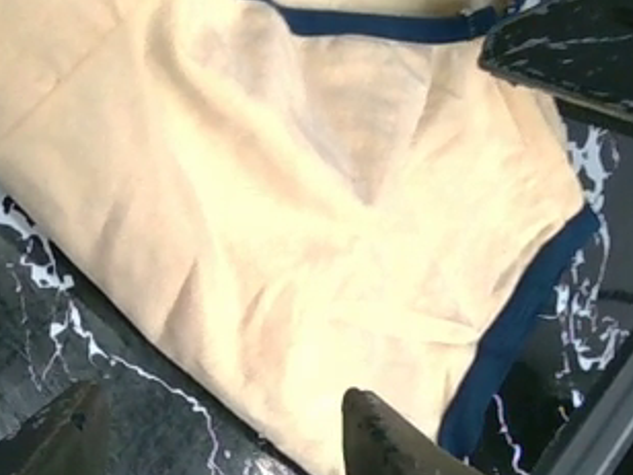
the spot at (586, 159) distance from lens: 34.9 centimetres
measured depth of the spot at (206, 118): 17.3 centimetres
proximity winner the spot at (89, 416) vs the spot at (358, 46): the spot at (89, 416)
depth at the spot at (101, 375): 18.9 centimetres
the spot at (451, 181) depth (from camera): 27.1 centimetres
